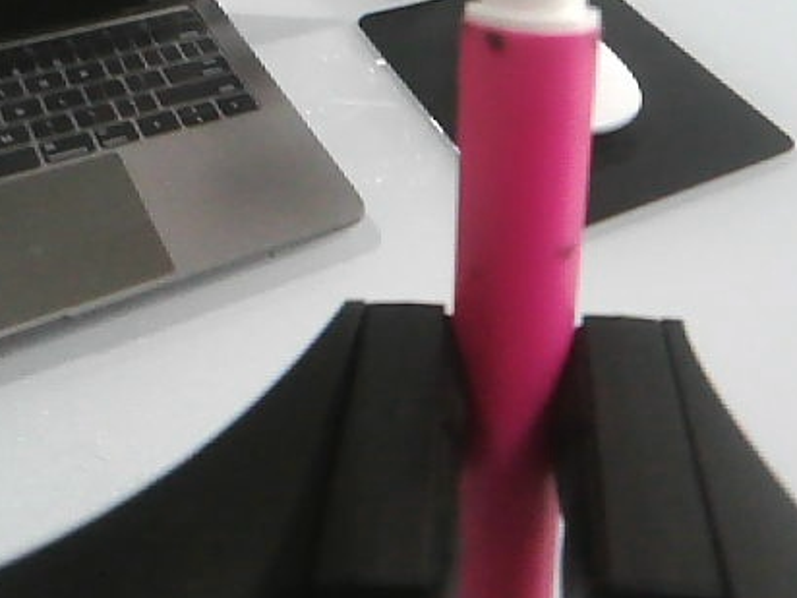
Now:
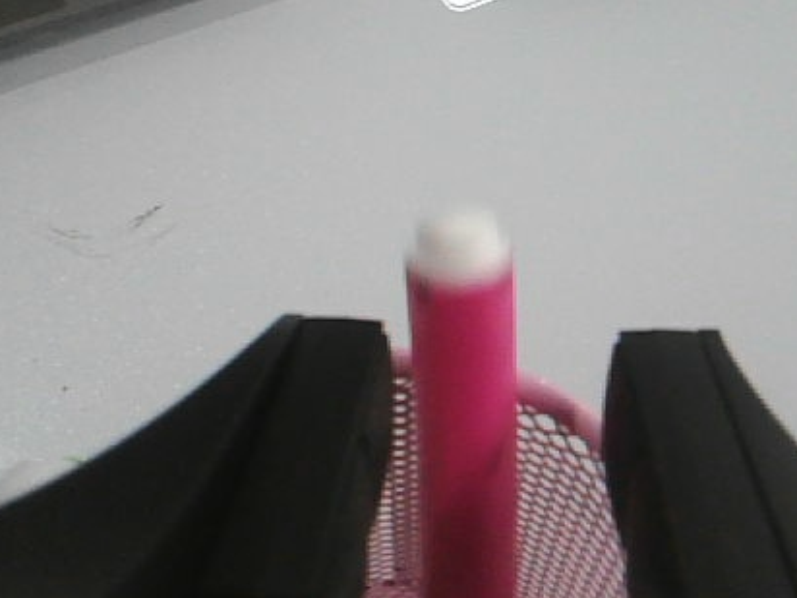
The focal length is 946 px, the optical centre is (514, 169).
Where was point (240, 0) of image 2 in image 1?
[321, 262]
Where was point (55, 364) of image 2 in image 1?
out of view
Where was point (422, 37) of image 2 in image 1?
hidden
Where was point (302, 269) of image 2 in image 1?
hidden
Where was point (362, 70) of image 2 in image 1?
hidden
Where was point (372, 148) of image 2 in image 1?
hidden
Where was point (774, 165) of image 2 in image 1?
[789, 435]
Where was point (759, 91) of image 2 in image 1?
[774, 360]
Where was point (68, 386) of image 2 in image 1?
out of view
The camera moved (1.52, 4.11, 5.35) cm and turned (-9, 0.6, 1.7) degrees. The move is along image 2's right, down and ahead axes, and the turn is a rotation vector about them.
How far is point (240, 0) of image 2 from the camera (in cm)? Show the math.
Match in image 1: (321, 262)
Lens distortion: small
Without the rotation = (321, 262) rotated by (9, -0.6, -1.7) degrees = (312, 119)
Disparity in y = 119 − 0 = 119 px
Pixels from centre = 119 − 169 = -50 px
Depth = (focal length × move down − pixels from centre × move ahead) ÷ disparity = (946 × 4.11 − (-50) × 5.35) ÷ 119 = (3888.06 − (-267.5)) ÷ 119 = 4155.56 ÷ 119 = 34.9 cm
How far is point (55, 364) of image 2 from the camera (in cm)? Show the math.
Match in image 1: out of view, so can't triangulate
Depth ≈ 25.3 cm
